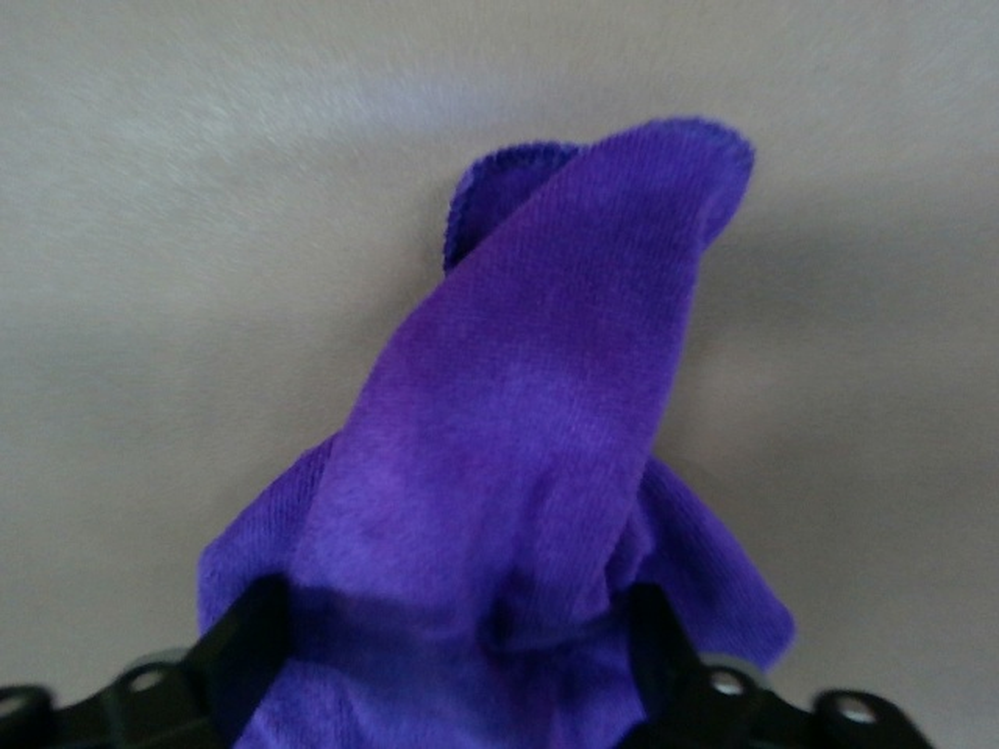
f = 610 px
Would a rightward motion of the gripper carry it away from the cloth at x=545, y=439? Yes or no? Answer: No
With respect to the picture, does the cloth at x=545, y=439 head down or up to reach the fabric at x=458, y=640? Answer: down
